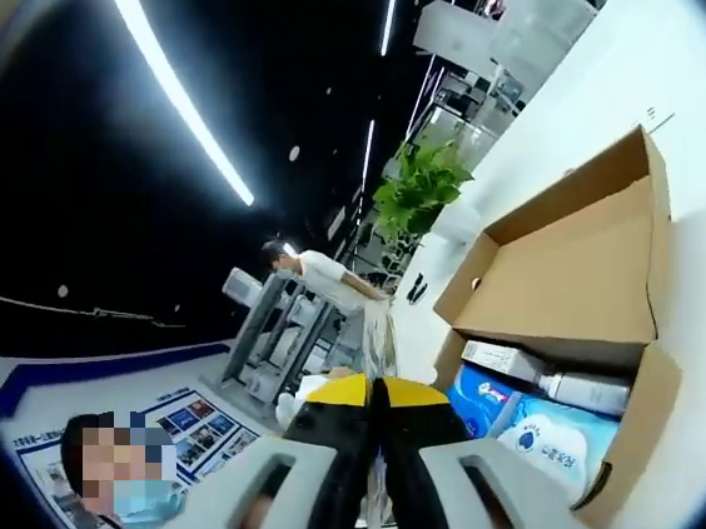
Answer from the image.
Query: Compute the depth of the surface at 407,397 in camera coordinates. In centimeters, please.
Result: 8.7 centimeters
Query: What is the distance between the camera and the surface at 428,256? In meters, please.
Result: 1.342 meters
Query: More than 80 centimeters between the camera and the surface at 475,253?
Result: no
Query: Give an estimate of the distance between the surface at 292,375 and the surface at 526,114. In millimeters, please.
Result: 2833 millimeters
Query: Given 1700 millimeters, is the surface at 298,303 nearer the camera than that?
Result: no
